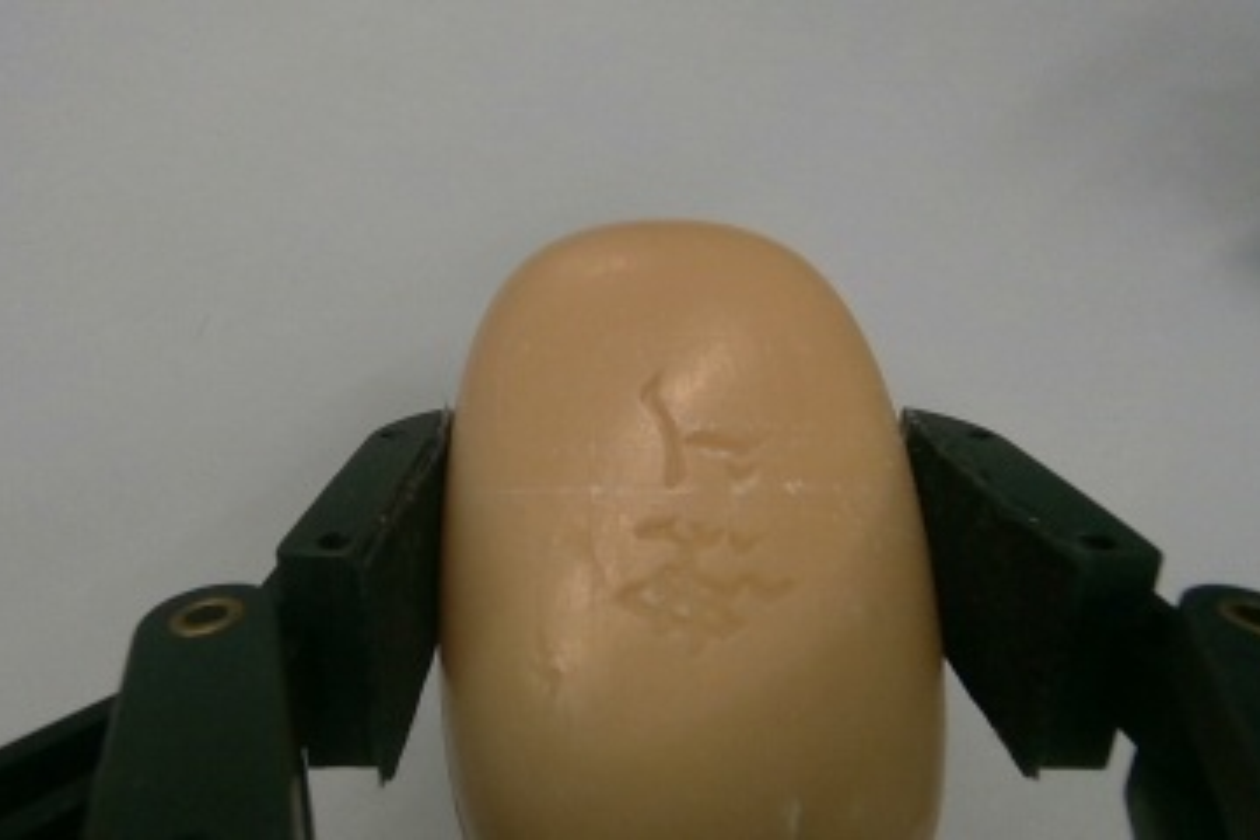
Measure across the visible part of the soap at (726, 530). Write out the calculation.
Real size: about 5.1 cm
Edge pixels: (446, 530), (922, 530)
Size in the image = 922 - 446 = 476 px
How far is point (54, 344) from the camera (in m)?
0.19
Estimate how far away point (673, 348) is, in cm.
8.0
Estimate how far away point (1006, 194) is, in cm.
21.6
